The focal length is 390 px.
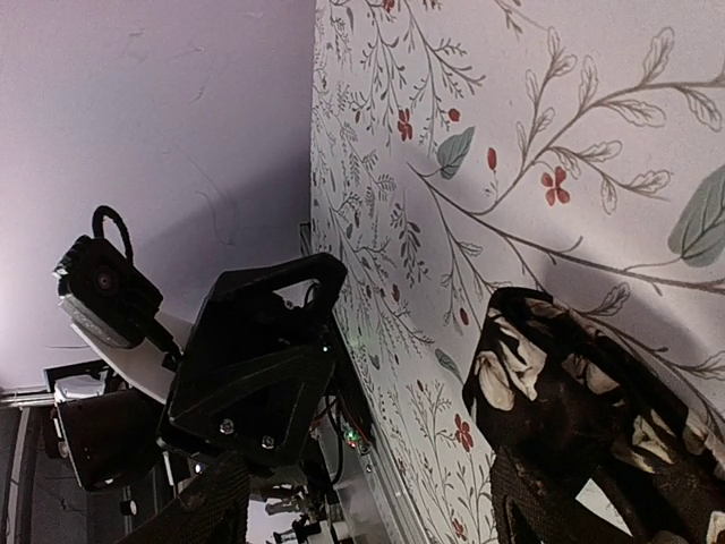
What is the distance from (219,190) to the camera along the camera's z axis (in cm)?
49.3

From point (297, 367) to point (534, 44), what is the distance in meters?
0.14

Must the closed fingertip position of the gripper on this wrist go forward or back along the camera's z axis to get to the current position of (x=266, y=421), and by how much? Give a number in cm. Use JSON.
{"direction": "forward", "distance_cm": 7.2}

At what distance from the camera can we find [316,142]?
399 mm

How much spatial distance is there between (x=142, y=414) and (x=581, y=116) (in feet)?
0.88

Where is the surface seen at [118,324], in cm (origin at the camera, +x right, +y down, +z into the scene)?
(-11.4, 2.6, 15.4)

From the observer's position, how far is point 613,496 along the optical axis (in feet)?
0.27

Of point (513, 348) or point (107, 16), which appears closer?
point (513, 348)

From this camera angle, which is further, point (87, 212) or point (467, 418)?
point (87, 212)

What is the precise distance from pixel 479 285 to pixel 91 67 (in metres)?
0.47

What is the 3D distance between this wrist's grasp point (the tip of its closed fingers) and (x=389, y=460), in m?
0.25

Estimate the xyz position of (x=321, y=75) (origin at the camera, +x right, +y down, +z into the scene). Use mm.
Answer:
(-42, -187, 340)

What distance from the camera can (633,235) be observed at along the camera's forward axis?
8.1 cm

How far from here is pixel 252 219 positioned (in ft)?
1.76

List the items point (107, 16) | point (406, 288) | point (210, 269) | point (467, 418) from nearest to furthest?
point (467, 418) < point (406, 288) < point (107, 16) < point (210, 269)

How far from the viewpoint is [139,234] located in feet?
1.59

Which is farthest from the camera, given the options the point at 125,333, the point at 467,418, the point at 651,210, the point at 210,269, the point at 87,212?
the point at 210,269

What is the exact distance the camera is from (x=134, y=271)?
0.17 metres

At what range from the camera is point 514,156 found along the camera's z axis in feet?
0.39

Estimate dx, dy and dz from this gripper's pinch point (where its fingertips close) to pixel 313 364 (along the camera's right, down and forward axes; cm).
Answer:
(-2.0, -1.8, 4.3)

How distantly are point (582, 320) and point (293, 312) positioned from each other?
0.491 feet

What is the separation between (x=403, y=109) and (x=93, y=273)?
17.5 cm

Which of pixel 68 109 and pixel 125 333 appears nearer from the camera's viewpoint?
pixel 125 333

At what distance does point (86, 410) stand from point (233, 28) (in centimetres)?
40.8

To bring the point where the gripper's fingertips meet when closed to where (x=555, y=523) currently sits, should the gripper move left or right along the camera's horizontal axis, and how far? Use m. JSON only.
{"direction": "right", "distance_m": 0.035}

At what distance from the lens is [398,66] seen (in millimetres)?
189

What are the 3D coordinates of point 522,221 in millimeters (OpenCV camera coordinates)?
(53, -16, 123)
